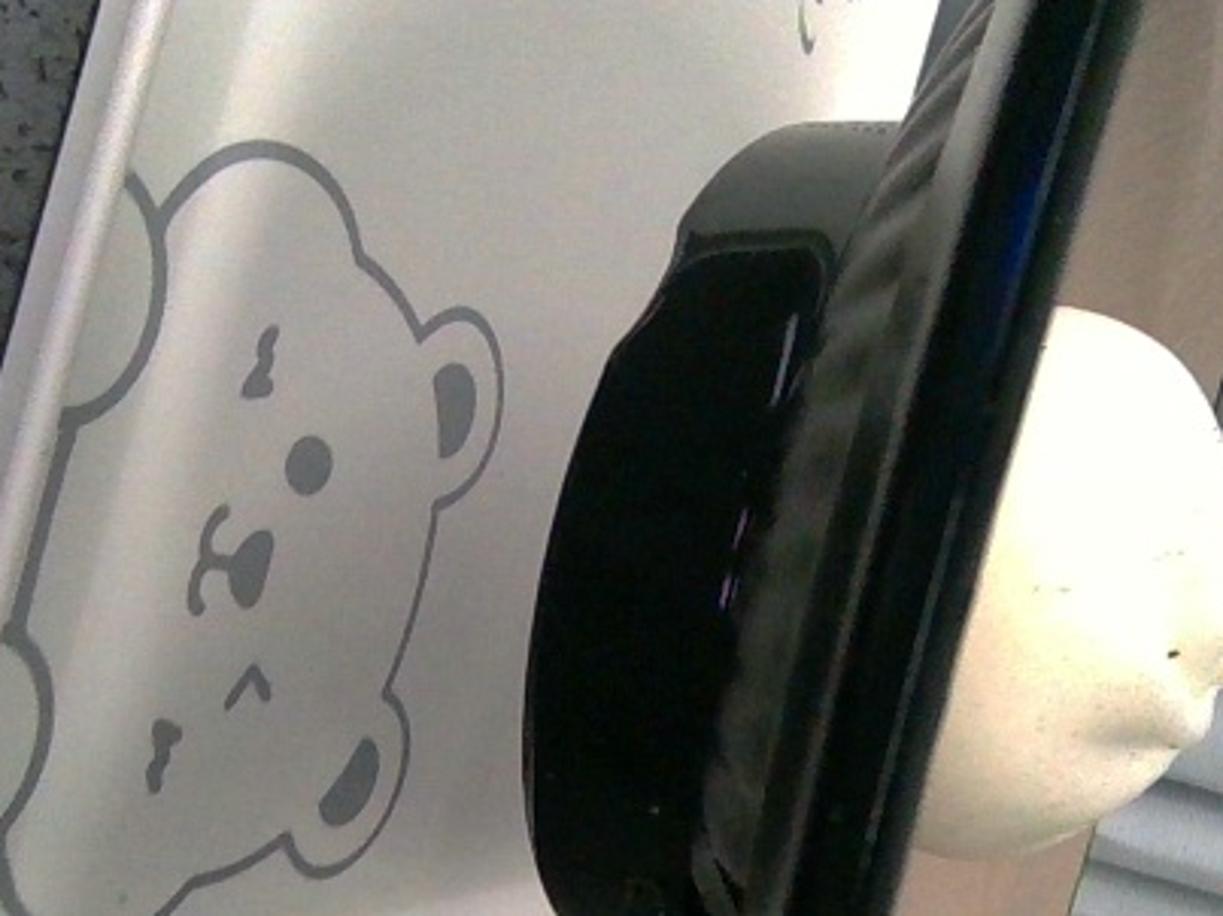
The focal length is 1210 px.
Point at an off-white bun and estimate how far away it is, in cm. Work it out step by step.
Location: (1115, 614)
Edge pixels: (1055, 837), (1181, 365)
Size in pixels = √((1181 - 1055)² + (837 - 365)²) = 489 px
Actual size ≈ 4.8 cm
Depth = focal length × actual size / size in pixels = 1210 × 4.8 / 489 = 11.9 cm
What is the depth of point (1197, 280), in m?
0.211
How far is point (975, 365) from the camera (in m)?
0.060
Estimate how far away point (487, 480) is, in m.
0.212
